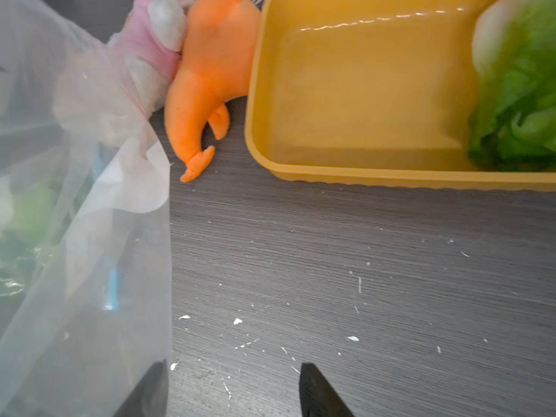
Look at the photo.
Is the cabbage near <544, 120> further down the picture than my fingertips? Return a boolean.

False

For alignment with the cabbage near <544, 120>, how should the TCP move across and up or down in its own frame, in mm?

right: 230, then up: 70

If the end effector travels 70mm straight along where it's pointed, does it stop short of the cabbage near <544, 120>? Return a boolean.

True

